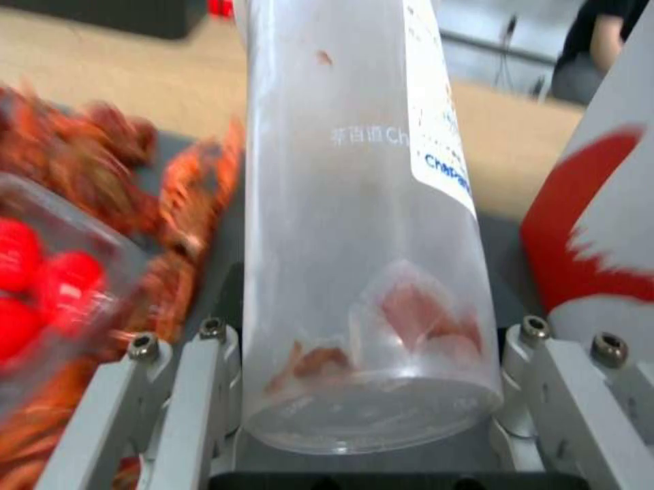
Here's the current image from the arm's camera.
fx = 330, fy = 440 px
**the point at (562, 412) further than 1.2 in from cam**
Yep

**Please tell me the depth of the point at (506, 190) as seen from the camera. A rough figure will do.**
About 12 in

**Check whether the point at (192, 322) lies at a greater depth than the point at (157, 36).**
Nope

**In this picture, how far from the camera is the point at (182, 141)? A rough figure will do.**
About 11 in

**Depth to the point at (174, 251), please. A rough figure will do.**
About 8 in

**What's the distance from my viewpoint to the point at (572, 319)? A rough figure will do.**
About 7 in

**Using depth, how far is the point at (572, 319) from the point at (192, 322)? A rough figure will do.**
About 8 in

